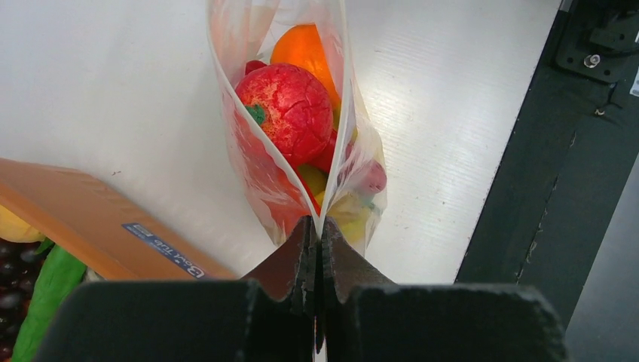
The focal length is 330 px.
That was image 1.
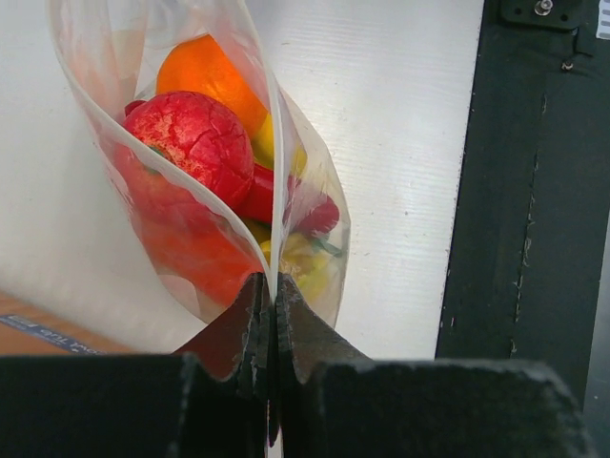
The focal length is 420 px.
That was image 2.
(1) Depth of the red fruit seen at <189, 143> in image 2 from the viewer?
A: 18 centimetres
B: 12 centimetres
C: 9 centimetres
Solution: A
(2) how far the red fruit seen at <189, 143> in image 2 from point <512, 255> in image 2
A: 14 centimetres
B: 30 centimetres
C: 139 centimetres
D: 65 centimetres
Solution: B
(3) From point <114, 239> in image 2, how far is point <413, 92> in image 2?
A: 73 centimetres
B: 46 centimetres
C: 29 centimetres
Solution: C
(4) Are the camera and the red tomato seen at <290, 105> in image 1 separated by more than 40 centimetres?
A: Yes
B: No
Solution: B
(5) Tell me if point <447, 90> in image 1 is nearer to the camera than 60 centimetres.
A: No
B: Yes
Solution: B
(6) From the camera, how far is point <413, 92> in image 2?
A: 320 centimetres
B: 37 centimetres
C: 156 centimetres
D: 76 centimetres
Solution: B
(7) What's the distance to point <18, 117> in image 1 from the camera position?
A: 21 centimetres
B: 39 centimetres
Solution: B
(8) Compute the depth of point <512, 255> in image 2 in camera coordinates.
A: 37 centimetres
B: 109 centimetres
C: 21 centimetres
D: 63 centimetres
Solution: A
